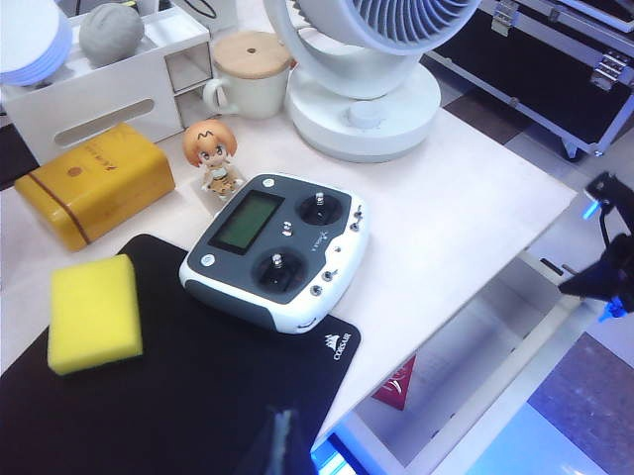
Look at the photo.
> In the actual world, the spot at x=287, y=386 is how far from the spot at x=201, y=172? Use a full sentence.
The distance separating the spot at x=287, y=386 and the spot at x=201, y=172 is roughly 29.7 cm.
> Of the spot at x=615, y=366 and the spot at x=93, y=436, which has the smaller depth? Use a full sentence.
Comparing the spot at x=615, y=366 with the spot at x=93, y=436, the nearer to the camera is the spot at x=93, y=436.
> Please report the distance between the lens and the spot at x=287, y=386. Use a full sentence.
The depth at the spot at x=287, y=386 is 40.5 cm.
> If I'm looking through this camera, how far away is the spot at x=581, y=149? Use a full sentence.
The spot at x=581, y=149 lies at roughly 181.6 cm from the camera.
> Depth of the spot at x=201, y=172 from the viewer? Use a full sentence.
The spot at x=201, y=172 appears at a camera distance of 56.7 cm.
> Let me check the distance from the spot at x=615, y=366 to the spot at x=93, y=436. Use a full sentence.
The actual distance between the spot at x=615, y=366 and the spot at x=93, y=436 is close to 134.5 cm.
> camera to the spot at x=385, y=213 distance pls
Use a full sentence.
Along the camera's viewing axis, the spot at x=385, y=213 is 53.9 cm out.
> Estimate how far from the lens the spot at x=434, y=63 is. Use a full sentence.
Seen from the camera, the spot at x=434, y=63 lies at a depth of 213.8 cm.
